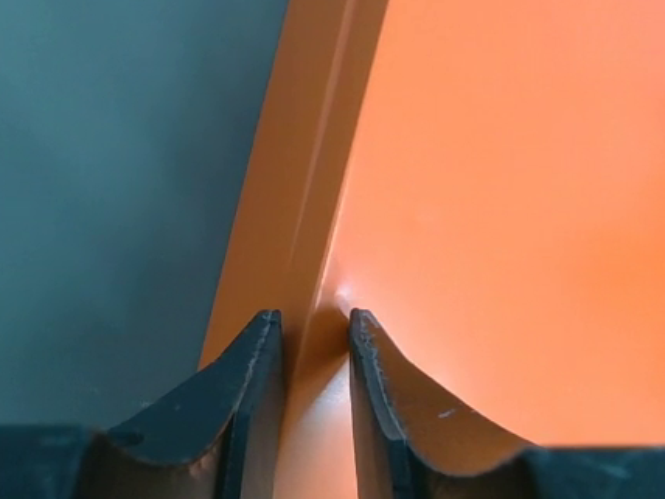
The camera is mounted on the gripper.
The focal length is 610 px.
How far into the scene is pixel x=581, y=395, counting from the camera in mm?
194 mm.
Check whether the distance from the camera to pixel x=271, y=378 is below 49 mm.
No.
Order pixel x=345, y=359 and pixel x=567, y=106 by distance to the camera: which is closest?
Pixel x=345, y=359.
